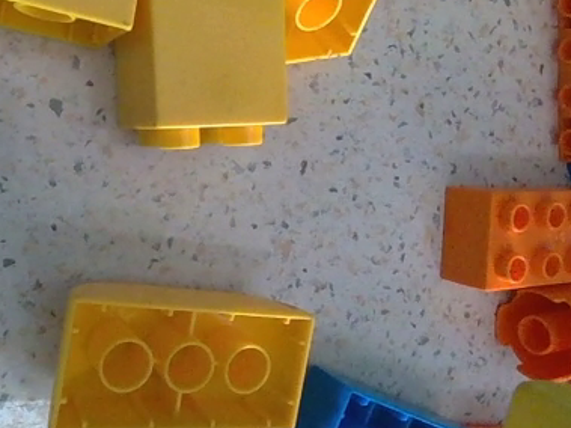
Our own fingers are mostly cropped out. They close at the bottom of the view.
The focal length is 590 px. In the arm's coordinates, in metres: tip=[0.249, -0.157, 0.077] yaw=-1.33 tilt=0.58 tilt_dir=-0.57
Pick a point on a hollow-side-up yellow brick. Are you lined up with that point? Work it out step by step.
Hollow-side-up yellow brick: at (180, 360)
Going straight down, the gripper lands at: (127, 326)
Error right in the image: about 0.013 m
Error up in the image: about -0.011 m
Image right, in the arm's axes = (cos(yaw), sin(yaw)) = (cos(-1.33), sin(-1.33)) = (0.238, -0.971)
Image up, in the arm's axes = (-sin(yaw), cos(yaw)) = (0.971, 0.238)
Move = error right * image right + error up * image up = 0.013 * (0.238, -0.971) + (-0.011) * (0.971, 0.238) = (-0.008, -0.015) m
Goal = tip + move = (0.249, -0.157) + (-0.008, -0.015) = (0.241, -0.172) m
Distance to move = sqrt((-0.008)^2 + (-0.015)^2) = 0.017 m
Lined up (within 0.02 m)? 0.017 < 0.02, so yes
